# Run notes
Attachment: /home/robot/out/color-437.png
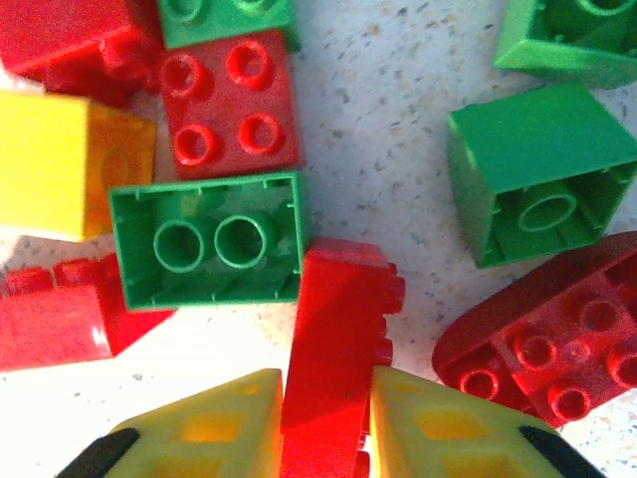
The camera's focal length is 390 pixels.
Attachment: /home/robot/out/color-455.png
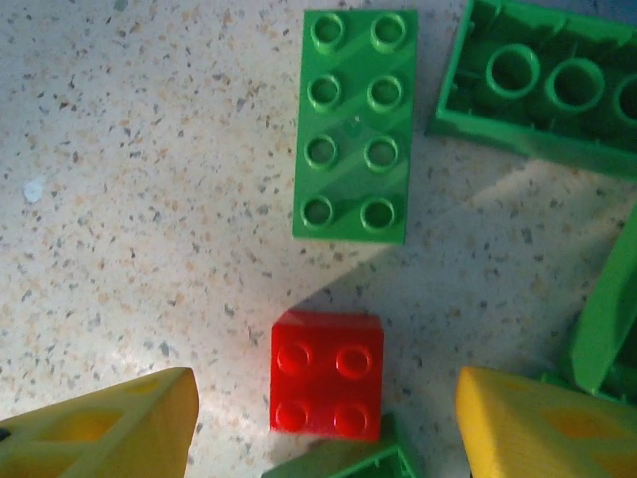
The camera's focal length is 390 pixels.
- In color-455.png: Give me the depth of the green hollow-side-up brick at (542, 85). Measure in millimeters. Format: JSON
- {"value_mm": 101}
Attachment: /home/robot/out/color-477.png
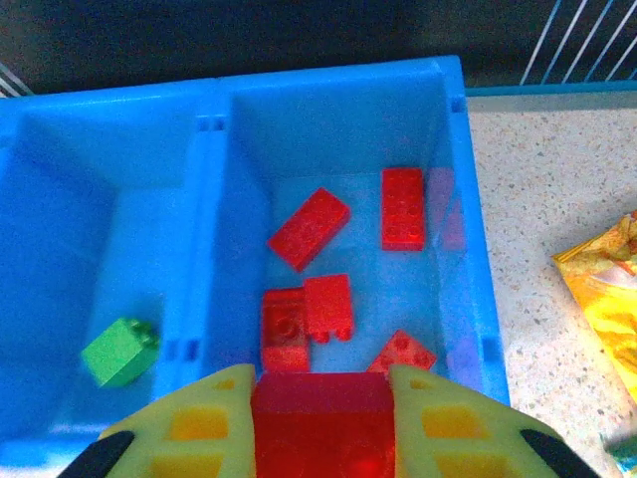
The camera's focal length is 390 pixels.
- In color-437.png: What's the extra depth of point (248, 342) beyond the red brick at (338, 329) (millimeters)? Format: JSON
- {"value_mm": 38}
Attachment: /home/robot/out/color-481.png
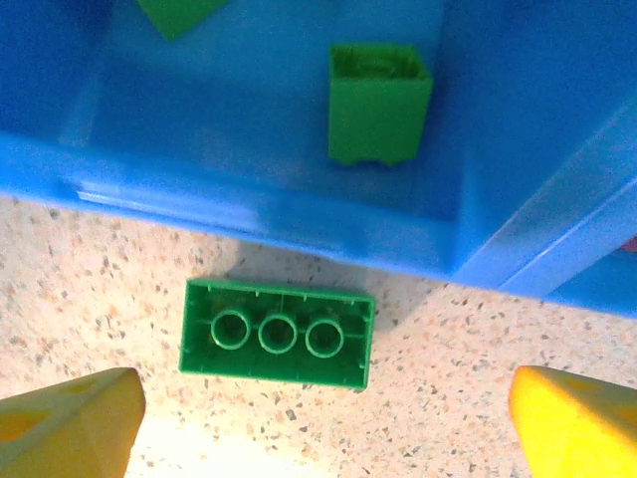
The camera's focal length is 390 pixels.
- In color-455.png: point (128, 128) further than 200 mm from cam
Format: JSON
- {"value": false}
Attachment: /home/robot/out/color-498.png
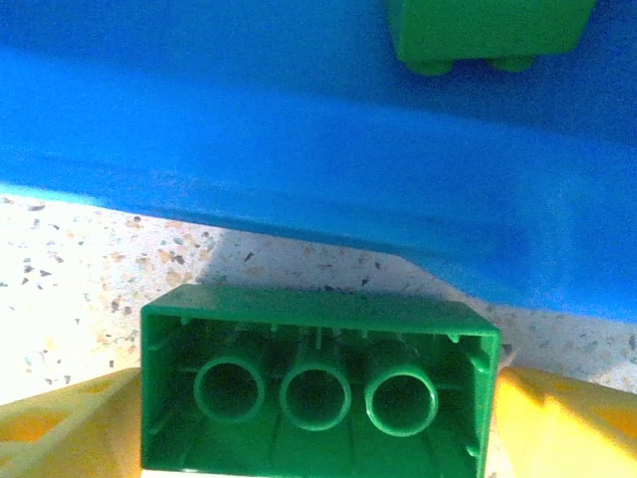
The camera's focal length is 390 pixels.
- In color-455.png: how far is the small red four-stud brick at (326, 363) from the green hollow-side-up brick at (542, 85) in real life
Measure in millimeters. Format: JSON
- {"value_mm": 93}
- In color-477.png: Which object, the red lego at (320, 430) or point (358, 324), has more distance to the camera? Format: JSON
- {"value": "point (358, 324)"}
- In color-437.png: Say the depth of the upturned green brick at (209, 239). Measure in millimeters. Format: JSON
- {"value_mm": 100}
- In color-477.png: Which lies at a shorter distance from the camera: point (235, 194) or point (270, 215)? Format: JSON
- {"value": "point (235, 194)"}
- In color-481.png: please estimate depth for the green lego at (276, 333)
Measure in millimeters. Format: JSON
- {"value_mm": 138}
